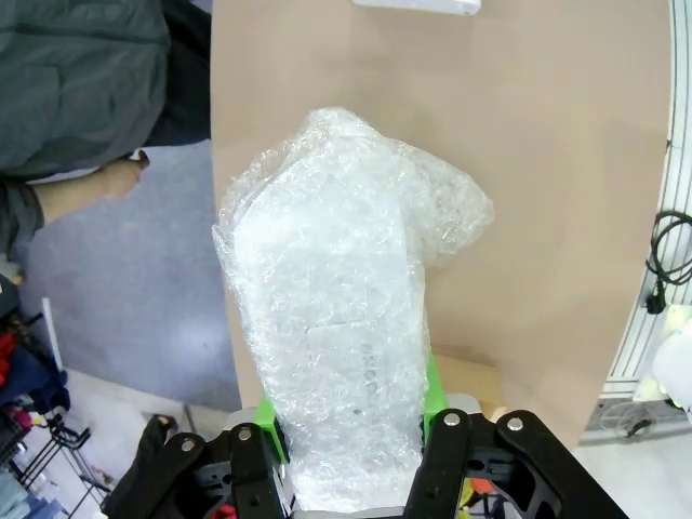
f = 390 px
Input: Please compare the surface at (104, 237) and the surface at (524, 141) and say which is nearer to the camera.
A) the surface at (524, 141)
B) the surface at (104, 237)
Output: A) the surface at (524, 141)
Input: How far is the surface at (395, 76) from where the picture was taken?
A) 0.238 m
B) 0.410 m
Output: B) 0.410 m
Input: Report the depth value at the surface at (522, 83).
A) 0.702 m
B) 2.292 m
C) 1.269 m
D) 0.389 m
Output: D) 0.389 m
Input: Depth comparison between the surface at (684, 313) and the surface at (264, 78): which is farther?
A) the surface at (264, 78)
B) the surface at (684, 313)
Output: B) the surface at (684, 313)
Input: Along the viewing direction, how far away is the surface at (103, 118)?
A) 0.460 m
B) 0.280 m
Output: A) 0.460 m
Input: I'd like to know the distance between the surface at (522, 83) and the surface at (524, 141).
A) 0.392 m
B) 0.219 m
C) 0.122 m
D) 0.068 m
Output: D) 0.068 m
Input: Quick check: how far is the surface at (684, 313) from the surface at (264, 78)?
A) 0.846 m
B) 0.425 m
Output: A) 0.846 m
